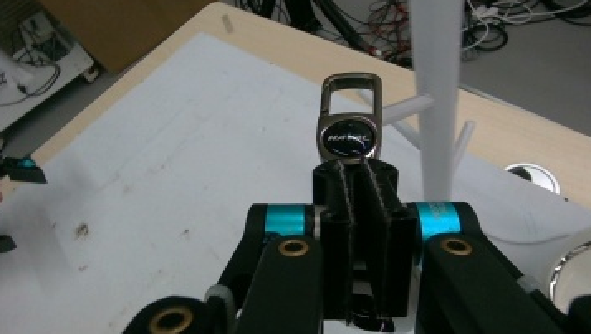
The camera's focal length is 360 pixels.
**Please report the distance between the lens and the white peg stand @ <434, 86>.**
17.5 centimeters

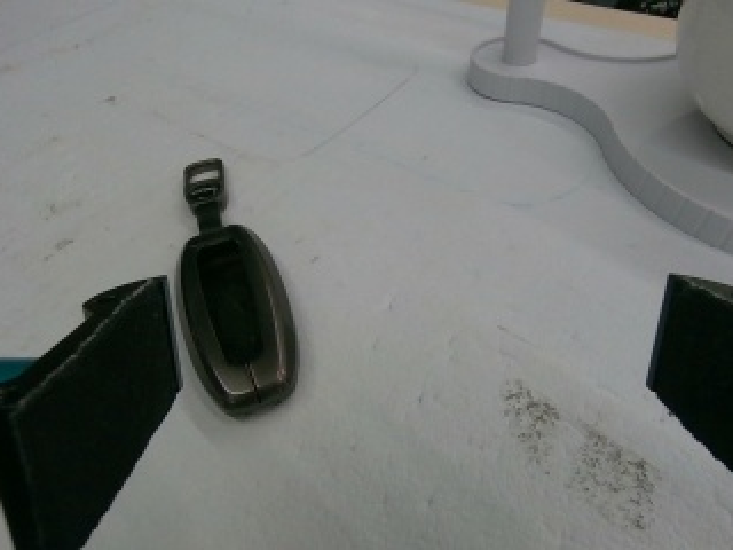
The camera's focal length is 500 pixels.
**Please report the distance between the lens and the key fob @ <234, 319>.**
18.6 centimeters

